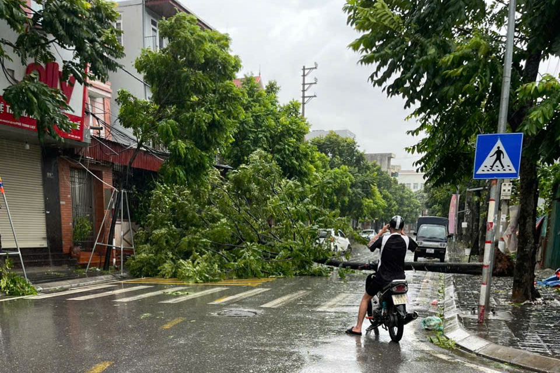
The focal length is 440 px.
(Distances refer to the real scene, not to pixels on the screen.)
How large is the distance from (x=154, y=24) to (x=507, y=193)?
20489mm

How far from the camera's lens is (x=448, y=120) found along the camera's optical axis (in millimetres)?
9023

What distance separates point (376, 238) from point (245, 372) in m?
2.90

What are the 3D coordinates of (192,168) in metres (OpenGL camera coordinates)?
(-2.92, 0.61, -14.65)

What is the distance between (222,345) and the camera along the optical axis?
19.5 feet

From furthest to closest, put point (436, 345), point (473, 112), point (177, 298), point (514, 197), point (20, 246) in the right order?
point (514, 197) → point (20, 246) → point (177, 298) → point (473, 112) → point (436, 345)

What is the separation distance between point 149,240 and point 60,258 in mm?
2959

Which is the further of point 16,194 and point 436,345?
point 16,194

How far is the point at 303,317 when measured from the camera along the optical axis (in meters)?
7.97

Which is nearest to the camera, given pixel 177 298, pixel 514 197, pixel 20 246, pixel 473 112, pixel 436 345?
pixel 436 345

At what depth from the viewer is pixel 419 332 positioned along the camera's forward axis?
7129 millimetres

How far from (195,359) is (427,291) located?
8398 mm

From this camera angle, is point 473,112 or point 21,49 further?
point 21,49

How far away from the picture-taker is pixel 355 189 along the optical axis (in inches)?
1750

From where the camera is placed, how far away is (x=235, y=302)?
9383 millimetres

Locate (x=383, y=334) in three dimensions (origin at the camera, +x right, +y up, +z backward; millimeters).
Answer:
(1603, -2289, -6812)

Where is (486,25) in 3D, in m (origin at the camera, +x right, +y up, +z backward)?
(4.42, 3.46, -9.43)

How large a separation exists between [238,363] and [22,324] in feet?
13.7

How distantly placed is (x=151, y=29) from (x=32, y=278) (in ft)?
52.0

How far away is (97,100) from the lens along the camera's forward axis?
20.5 metres

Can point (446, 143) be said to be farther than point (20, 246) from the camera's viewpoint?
No

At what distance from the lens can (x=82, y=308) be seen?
8562mm

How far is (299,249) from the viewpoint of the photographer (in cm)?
1479
